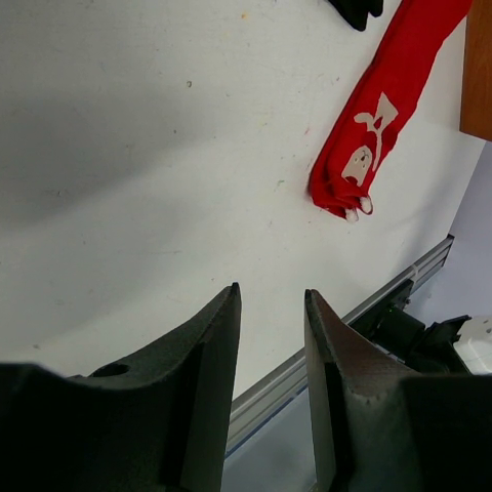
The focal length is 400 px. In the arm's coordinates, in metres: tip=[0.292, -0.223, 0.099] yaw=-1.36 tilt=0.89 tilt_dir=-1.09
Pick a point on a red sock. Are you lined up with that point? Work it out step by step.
Red sock: at (381, 113)
Spot straight below the gripper: (135, 209)
Gap right in the image ≈ 0.207 m
Gap up in the image ≈ -0.006 m, after correcting for the viewing angle (in raw pixels, the point is above the landing spot)
Image right, in the arm's axes = (cos(yaw), sin(yaw)) = (cos(-1.36), sin(-1.36)) = (0.209, -0.978)
Image up, in the arm's axes = (-sin(yaw), cos(yaw)) = (0.978, 0.209)
Move = gap right × image right + gap up × image up = 0.207 × (0.209, -0.978) + (-0.006) × (0.978, 0.209) = (0.037, -0.204) m
Goal = tip + move = (0.292, -0.223) + (0.037, -0.204) = (0.329, -0.427) m
Length of the move = √(0.037² + (-0.204)²) = 0.207 m
Lined up (within 0.02 m)? 0.207 ≥ 0.02, so no
